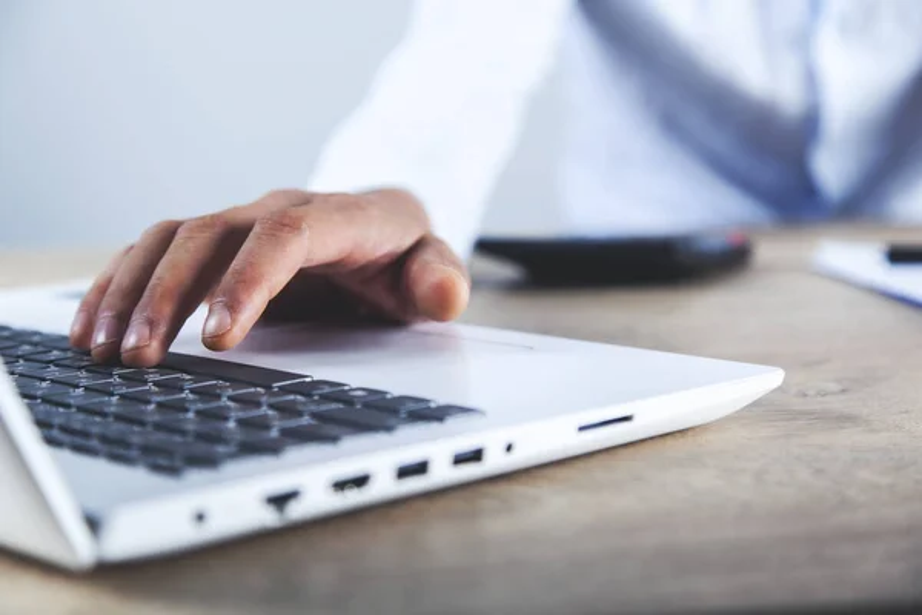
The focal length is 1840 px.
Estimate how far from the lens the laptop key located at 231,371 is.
Looks like 0.790 m.
